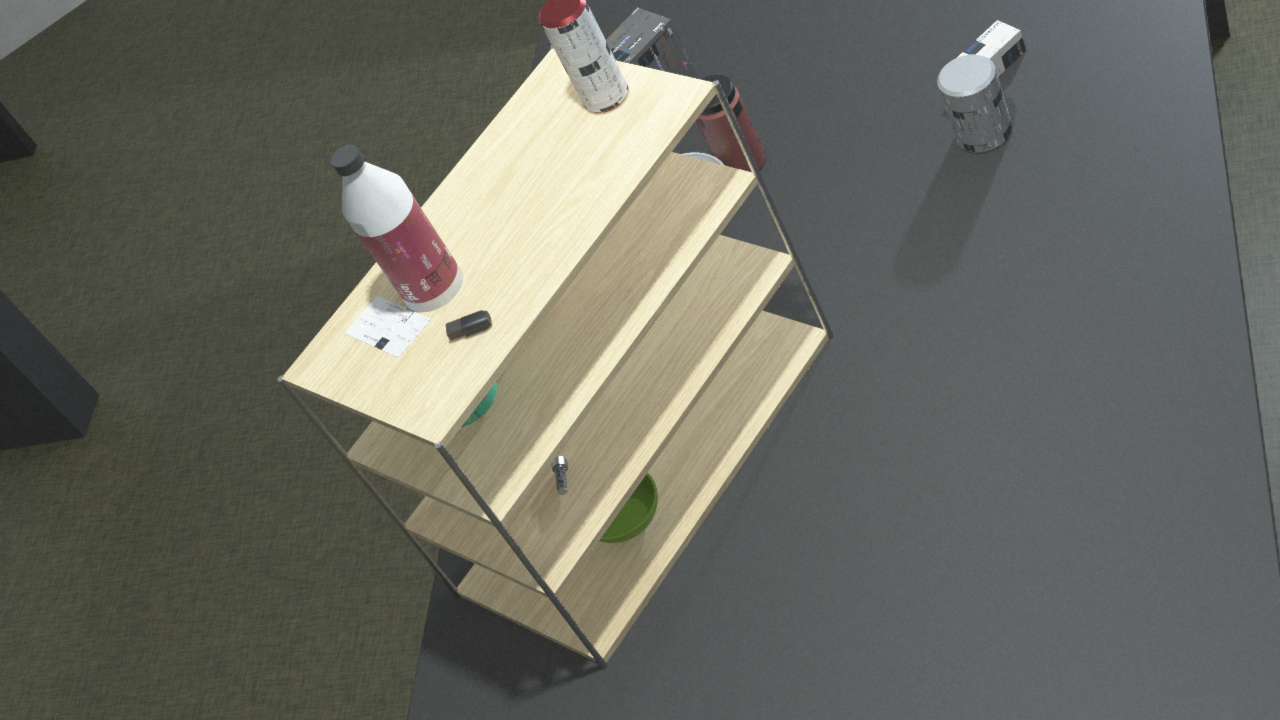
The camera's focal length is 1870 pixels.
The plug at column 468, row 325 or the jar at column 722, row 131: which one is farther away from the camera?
jar

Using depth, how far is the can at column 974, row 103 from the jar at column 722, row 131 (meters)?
0.34

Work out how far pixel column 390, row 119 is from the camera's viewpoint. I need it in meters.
4.29

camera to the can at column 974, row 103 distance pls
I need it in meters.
2.34

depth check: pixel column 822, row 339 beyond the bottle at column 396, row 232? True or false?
True

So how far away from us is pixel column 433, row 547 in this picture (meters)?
3.44

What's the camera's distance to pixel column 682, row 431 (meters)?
2.28

